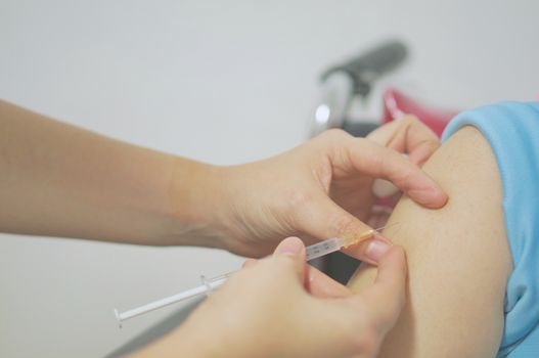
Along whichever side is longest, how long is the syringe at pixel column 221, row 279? 5.7 inches end to end.
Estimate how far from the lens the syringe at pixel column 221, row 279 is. About 12.6 inches.
